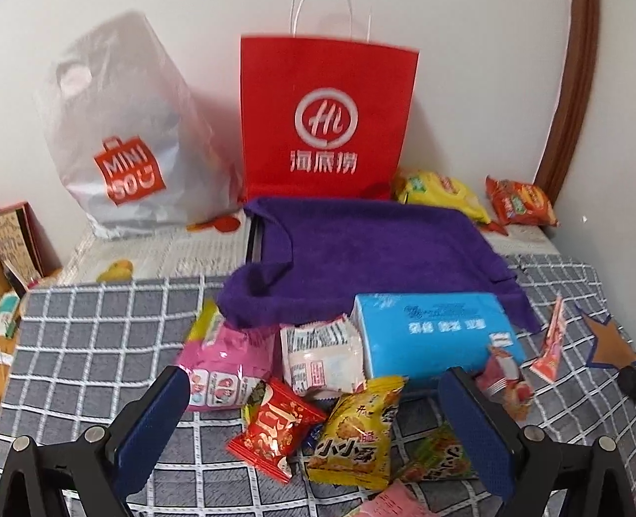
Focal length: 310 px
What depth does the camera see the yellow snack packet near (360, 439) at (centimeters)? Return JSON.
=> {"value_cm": 16.9}
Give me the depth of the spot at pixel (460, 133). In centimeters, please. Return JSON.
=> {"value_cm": 54.1}
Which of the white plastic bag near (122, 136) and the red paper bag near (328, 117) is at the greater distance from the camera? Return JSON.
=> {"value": "red paper bag"}
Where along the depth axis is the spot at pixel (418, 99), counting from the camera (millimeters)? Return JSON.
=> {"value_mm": 493}
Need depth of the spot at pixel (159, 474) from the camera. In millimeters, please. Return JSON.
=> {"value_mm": 169}
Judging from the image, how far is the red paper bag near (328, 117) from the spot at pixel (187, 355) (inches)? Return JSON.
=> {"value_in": 13.1}
